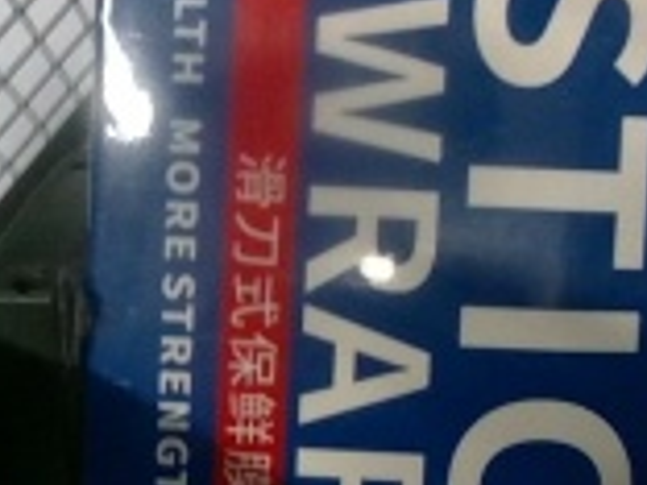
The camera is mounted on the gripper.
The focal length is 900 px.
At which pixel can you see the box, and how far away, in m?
454,89, 0.060 m
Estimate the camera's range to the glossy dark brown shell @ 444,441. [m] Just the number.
not in frame
